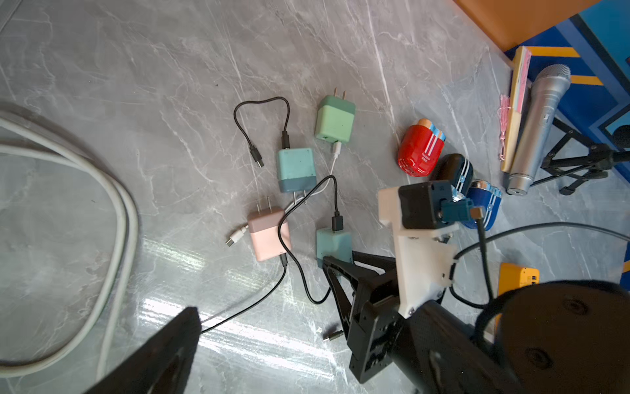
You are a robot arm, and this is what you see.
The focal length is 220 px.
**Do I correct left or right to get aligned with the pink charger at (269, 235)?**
left

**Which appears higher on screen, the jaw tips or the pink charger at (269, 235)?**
the pink charger at (269, 235)

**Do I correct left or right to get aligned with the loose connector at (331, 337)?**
right

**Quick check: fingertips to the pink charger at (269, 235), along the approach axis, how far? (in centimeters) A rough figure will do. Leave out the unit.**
13

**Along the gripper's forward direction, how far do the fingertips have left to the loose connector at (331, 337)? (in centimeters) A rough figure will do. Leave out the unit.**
11

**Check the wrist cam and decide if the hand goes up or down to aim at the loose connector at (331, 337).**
down

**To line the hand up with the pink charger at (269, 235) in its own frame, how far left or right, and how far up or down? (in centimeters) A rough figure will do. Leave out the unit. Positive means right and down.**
[-4, 6]

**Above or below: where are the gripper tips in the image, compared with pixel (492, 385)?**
above

